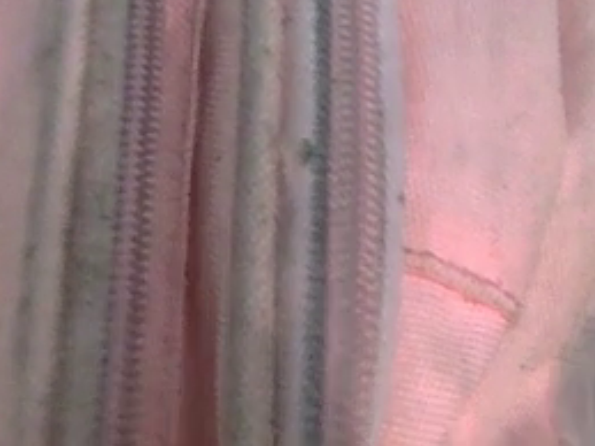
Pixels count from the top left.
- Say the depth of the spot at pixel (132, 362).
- About 11 cm.
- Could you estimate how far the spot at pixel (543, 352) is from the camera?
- About 12 cm.
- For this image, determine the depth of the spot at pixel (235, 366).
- About 9 cm.
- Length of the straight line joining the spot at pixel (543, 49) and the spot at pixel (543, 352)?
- About 4 cm.
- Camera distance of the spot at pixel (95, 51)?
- About 13 cm.
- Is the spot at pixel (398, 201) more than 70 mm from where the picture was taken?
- Yes.
